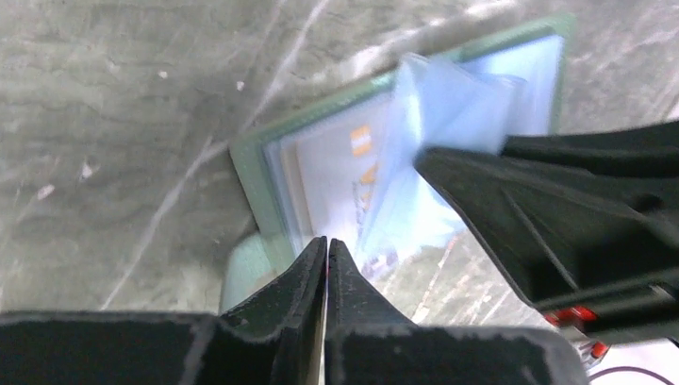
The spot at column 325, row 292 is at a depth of 4.4 inches.
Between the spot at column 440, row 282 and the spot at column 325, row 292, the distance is 6.6 inches.
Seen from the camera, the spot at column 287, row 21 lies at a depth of 5.0 inches.
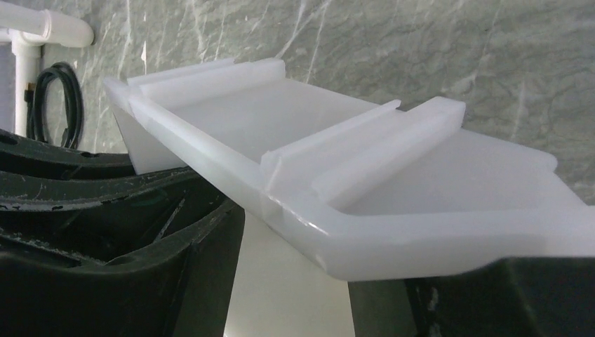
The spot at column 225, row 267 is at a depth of 4.6 inches.
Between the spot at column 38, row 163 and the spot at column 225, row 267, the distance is 4.0 inches.
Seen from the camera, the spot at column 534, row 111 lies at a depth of 5.5 inches.
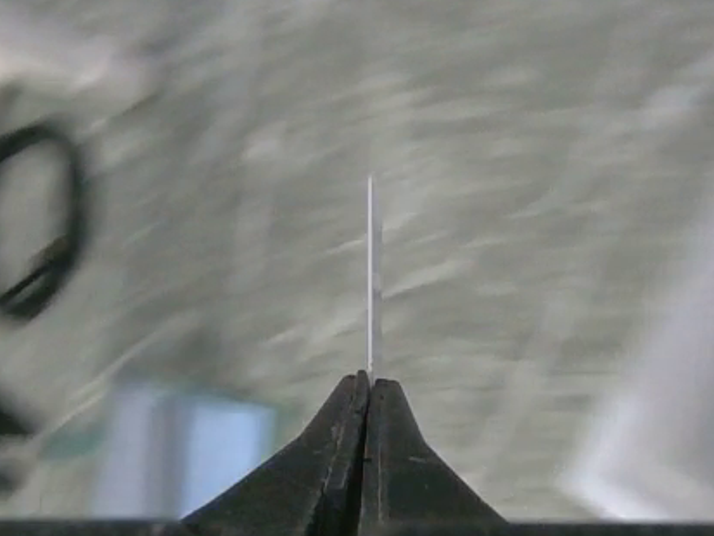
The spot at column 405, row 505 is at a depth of 3.2 inches.
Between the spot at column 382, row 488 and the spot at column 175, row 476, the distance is 15.1 inches.
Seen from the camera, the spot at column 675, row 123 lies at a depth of 12.2 inches.
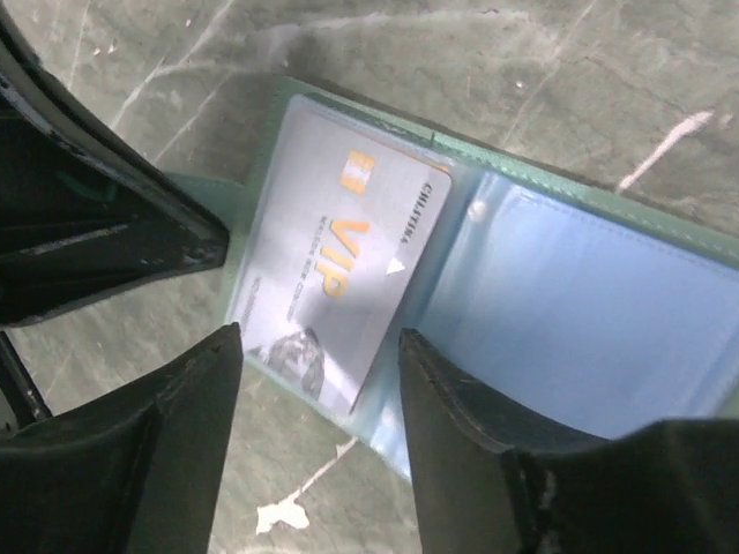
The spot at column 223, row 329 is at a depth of 5.3 inches.
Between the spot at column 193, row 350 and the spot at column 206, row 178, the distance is 3.9 inches.
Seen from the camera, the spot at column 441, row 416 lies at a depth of 3.5 inches.
